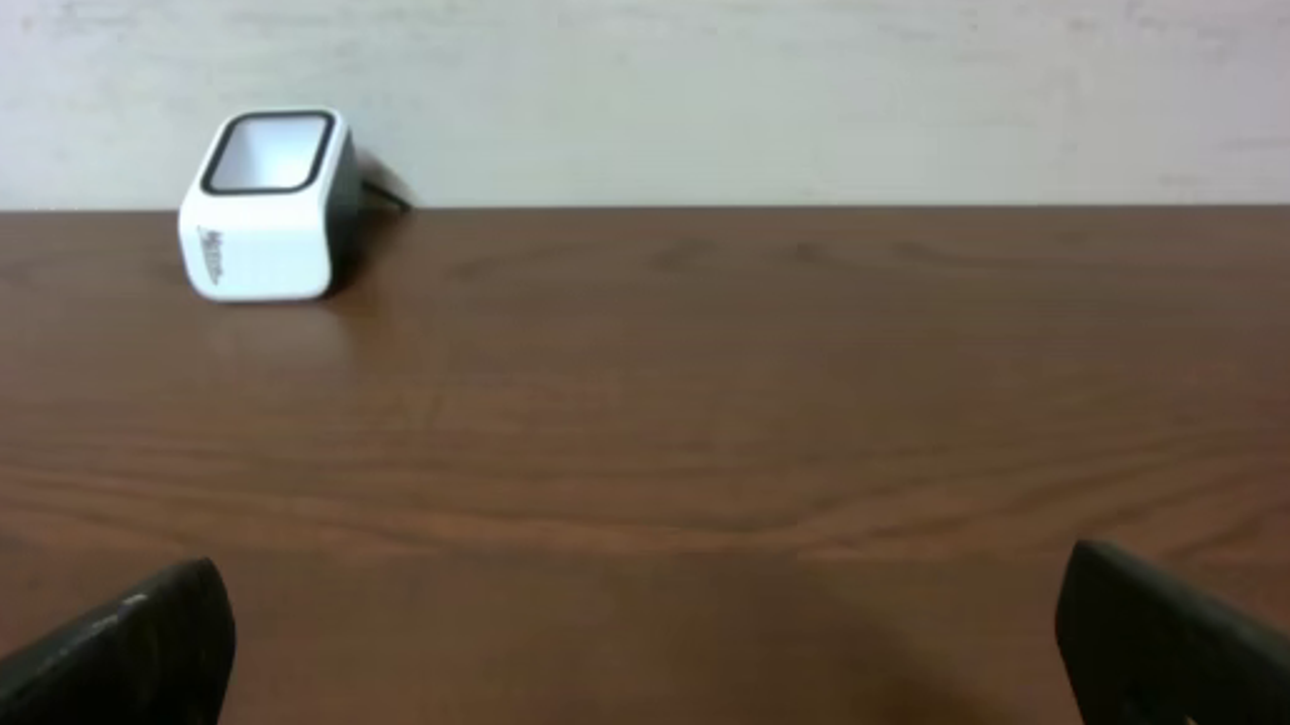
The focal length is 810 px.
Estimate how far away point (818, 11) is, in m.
0.531
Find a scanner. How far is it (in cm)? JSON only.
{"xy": [271, 203], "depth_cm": 46.6}
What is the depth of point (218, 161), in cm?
49.9
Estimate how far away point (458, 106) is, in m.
0.570
